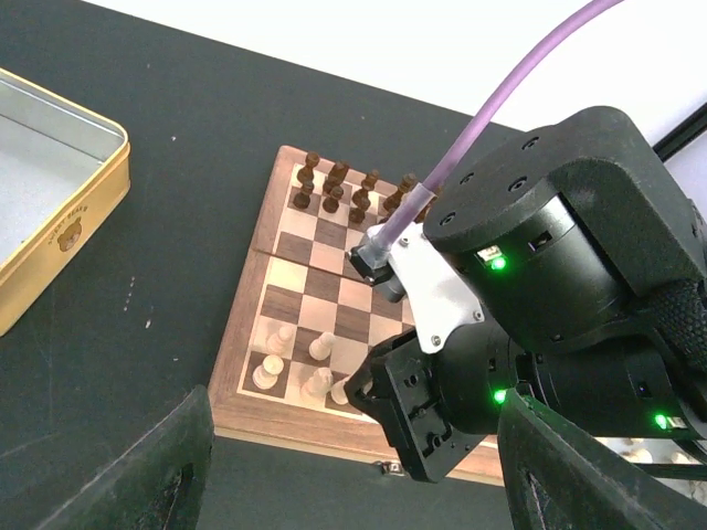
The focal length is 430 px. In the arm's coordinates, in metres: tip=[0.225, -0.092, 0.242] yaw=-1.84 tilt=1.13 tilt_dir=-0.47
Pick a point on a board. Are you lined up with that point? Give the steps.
Board: at (301, 284)
Going straight down, the gripper lands at: (214, 524)
Gap right in the image ≈ 0.033 m
Gap up in the image ≈ 0.175 m
Image right, in the arm's axes = (cos(yaw), sin(yaw)) = (cos(-1.84), sin(-1.84)) = (-0.266, -0.964)
Image up, in the arm's axes = (-sin(yaw), cos(yaw)) = (0.964, -0.266)
Move = gap right · image right + gap up · image up = 0.033 · (-0.266, -0.964) + 0.175 · (0.964, -0.266) = (0.160, -0.078) m
Target = tip + move = (0.225, -0.092) + (0.160, -0.078) = (0.385, -0.170) m
Length of the move = √(0.160² + (-0.078)²) = 0.178 m
Lined up (within 0.02 m)? 0.178 ≥ 0.02, so no
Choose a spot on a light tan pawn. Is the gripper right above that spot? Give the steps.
Light tan pawn: at (266, 374)
Going straight down, the gripper lands at: (214, 524)
Gap right in the image ≈ 0.012 m
Gap up in the image ≈ 0.086 m
Image right, in the arm's axes = (cos(yaw), sin(yaw)) = (cos(-1.84), sin(-1.84)) = (-0.266, -0.964)
Image up, in the arm's axes = (-sin(yaw), cos(yaw)) = (0.964, -0.266)
Move = gap right · image right + gap up · image up = 0.012 · (-0.266, -0.964) + 0.086 · (0.964, -0.266) = (0.080, -0.034) m
Target = tip + move = (0.225, -0.092) + (0.080, -0.034) = (0.305, -0.126) m
Length of the move = √(0.080² + (-0.034)²) = 0.087 m
Lined up (within 0.02 m)? 0.087 ≥ 0.02, so no
